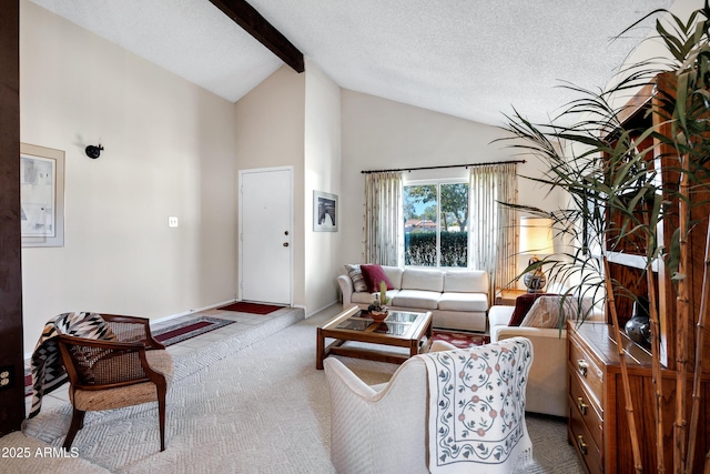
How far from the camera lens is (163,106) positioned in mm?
4016

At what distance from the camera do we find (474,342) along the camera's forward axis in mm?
3676

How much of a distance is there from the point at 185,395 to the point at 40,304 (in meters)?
1.64

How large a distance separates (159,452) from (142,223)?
2.71 metres

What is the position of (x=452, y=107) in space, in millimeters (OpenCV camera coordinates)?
(1340, -1792, 4559)

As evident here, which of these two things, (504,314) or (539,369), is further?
(504,314)

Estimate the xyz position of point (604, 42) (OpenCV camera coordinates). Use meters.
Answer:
(1.65, -1.29, 2.19)

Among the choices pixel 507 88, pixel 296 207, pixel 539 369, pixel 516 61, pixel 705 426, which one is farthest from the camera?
pixel 296 207

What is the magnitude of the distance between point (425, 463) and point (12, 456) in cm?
221

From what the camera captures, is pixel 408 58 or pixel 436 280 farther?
pixel 436 280

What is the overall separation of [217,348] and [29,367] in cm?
144

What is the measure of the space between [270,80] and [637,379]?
5.19 m

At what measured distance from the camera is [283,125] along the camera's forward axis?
4766 millimetres

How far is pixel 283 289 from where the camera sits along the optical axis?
4789 mm

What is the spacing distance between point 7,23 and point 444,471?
10.6 feet

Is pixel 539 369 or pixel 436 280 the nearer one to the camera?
pixel 539 369

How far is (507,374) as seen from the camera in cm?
124

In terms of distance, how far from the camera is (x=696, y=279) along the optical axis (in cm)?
109

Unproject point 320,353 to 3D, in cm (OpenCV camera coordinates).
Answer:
(-32, 105, 298)

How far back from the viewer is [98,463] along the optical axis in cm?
176

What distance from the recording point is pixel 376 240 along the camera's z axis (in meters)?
5.40

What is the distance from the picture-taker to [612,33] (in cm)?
211

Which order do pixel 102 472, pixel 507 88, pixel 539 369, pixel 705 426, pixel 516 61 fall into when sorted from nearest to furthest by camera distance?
1. pixel 705 426
2. pixel 102 472
3. pixel 539 369
4. pixel 516 61
5. pixel 507 88
